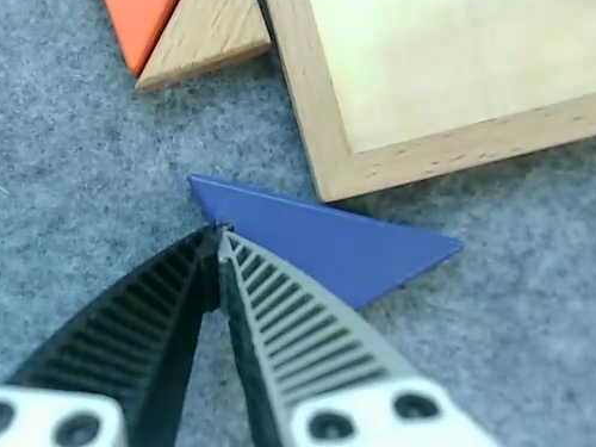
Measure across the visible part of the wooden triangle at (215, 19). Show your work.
Real size ≈ 2.5 cm
Edges: (179, 0), (269, 48)
Size in pixels = √((269 - 179)² + (48 - 0)²) = 102 px
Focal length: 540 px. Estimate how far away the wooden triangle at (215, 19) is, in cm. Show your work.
Distance = focal length × real size / size in pixels = 540 × 2.5 / 102 = 13.2 cm
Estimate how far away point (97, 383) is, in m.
0.082
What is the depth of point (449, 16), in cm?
13.1
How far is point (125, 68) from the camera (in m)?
0.136
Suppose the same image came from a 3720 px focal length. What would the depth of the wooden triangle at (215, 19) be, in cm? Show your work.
Distance = focal length × real size / size in pixels = 3720 × 2.5 / 102 = 91.2 cm
